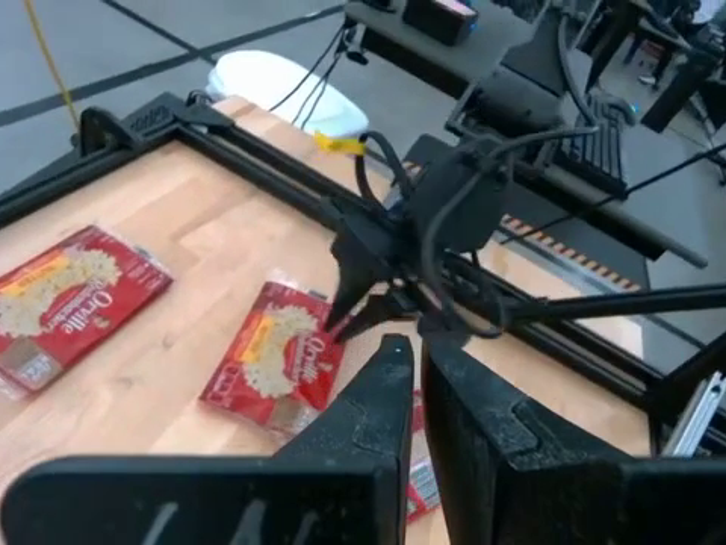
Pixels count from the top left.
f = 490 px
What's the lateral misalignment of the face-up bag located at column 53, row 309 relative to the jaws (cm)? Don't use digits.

left: twenty-eight centimetres

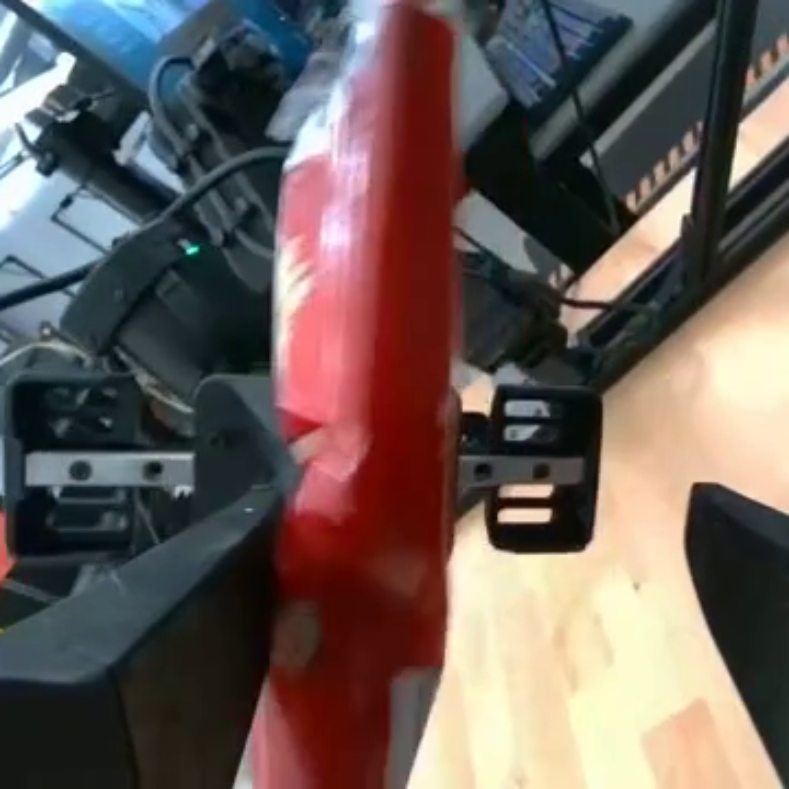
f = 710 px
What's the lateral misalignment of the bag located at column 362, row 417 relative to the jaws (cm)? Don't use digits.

left: two centimetres

